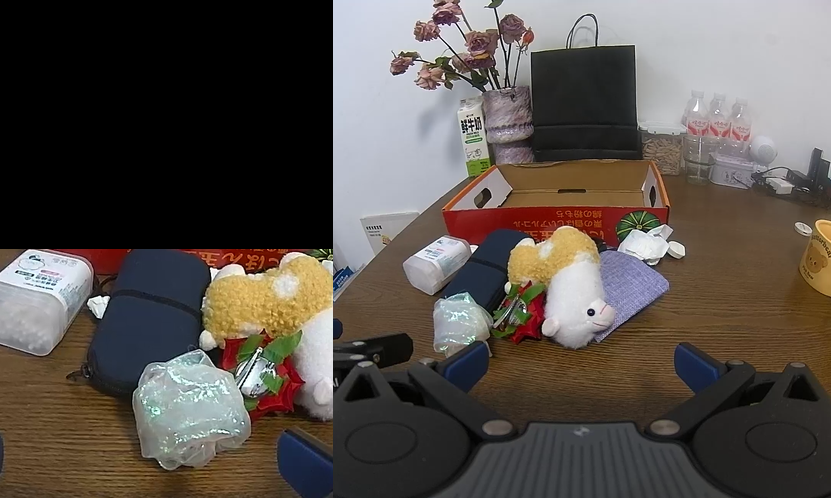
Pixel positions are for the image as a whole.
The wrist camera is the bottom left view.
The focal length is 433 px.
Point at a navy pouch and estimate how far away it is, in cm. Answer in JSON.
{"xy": [145, 321], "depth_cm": 29.6}
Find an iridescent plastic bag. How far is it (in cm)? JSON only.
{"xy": [188, 413], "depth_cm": 22.2}
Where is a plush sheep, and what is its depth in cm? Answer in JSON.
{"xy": [312, 338], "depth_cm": 27.2}
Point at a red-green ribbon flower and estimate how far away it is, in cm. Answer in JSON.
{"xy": [260, 373], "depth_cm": 27.0}
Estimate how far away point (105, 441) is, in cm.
25.8
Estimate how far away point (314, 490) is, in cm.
11.2
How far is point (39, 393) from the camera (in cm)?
28.1
